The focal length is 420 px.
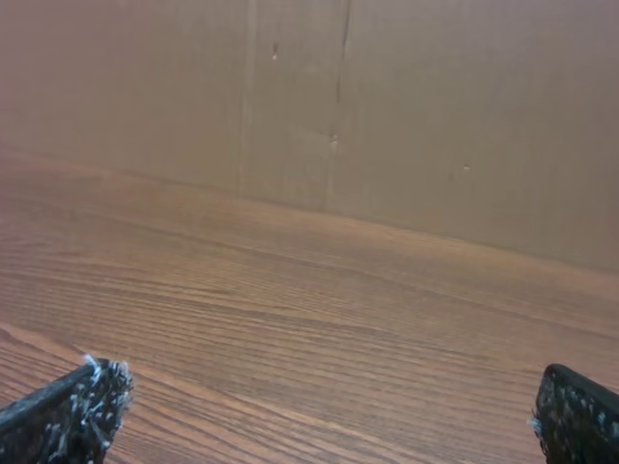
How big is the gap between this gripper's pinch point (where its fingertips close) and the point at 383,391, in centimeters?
26.4

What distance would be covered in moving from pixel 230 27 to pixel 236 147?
6.74 inches

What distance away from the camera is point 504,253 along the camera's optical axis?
0.577 meters

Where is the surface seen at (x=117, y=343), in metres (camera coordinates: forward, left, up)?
(0.364, 0.161, -0.094)

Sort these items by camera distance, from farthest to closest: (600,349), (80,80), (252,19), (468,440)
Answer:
1. (80,80)
2. (252,19)
3. (600,349)
4. (468,440)

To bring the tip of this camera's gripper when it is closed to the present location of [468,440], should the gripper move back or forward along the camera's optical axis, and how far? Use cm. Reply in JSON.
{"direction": "forward", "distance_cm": 20.2}

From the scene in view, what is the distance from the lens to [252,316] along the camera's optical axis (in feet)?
1.347

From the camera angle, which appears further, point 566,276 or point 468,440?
point 566,276

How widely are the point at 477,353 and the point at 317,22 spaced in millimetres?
457

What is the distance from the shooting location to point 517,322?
42.9cm

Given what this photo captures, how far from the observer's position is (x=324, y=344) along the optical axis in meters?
0.380

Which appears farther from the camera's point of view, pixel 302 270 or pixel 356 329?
pixel 302 270

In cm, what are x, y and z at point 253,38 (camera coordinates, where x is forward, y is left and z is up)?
(59.4, 7.9, 27.4)

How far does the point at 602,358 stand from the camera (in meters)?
0.387

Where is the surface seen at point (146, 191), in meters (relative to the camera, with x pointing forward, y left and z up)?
(0.671, 0.254, 0.064)

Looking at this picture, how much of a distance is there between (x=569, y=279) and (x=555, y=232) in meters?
0.070

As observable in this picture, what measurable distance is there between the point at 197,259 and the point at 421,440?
0.315 metres

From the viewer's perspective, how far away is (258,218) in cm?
61.5

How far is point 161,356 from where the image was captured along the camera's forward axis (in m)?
0.355

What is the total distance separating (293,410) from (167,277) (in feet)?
0.716

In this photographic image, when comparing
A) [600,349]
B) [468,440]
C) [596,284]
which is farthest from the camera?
[596,284]

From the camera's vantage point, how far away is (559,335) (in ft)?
1.357

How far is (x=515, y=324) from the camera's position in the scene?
1.400 feet

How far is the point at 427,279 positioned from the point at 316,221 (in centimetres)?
19.5

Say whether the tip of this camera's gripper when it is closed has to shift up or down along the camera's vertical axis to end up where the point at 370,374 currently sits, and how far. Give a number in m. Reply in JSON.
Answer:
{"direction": "down", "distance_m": 0.086}

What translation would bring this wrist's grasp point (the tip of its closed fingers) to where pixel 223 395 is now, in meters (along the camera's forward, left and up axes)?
(0.227, 0.071, -0.089)

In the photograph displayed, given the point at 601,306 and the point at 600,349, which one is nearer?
the point at 600,349
